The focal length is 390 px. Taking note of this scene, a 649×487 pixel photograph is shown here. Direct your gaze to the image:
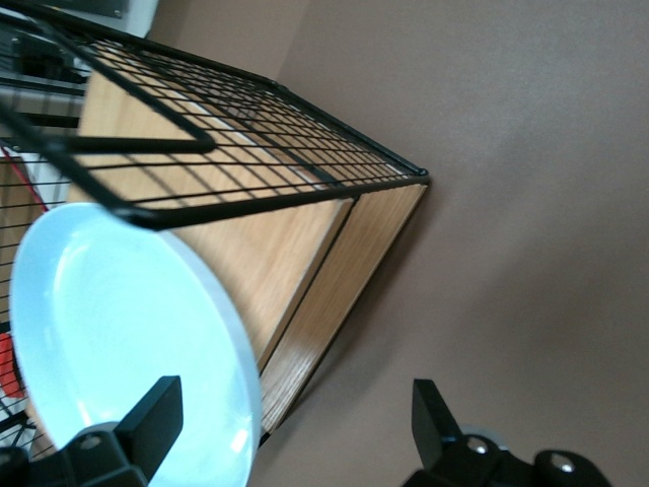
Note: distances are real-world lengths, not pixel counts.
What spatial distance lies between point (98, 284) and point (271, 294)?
0.114 m

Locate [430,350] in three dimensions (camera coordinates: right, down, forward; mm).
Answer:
(85, 87, 323)

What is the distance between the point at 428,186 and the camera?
0.975ft

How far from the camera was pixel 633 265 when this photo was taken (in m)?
0.247

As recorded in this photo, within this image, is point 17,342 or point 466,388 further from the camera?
point 466,388

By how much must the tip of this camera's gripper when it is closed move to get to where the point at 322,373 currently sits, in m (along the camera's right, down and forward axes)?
(0.007, 0.064, 0.213)

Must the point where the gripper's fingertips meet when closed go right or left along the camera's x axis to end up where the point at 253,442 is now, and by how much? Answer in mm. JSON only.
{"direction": "left", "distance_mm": 23}

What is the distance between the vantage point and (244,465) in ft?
0.599

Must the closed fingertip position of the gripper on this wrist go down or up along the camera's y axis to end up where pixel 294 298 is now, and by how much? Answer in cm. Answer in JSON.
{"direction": "up", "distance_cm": 3.6}

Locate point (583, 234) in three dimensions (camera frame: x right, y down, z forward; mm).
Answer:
(169, -7, 257)

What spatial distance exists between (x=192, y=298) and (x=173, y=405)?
0.057m

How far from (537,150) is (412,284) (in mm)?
133

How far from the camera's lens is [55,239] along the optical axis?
0.716ft

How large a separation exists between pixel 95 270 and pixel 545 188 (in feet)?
0.935

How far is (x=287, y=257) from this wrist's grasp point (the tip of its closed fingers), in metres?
0.055

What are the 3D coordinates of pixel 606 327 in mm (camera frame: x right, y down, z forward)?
(188, 55, 261)

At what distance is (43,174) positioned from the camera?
52.0cm

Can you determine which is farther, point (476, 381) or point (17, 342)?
point (476, 381)

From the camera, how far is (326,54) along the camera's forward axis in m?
0.313

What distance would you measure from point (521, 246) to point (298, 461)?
316 mm

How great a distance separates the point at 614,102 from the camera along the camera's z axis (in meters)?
0.236

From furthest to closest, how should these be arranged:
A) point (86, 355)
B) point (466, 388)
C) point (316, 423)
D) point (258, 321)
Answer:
point (316, 423) → point (466, 388) → point (86, 355) → point (258, 321)

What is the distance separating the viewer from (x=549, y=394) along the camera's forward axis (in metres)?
0.286

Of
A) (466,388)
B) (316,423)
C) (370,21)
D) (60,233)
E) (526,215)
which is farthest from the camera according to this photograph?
(316,423)

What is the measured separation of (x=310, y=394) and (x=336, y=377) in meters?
0.037

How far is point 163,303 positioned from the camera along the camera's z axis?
0.200 meters
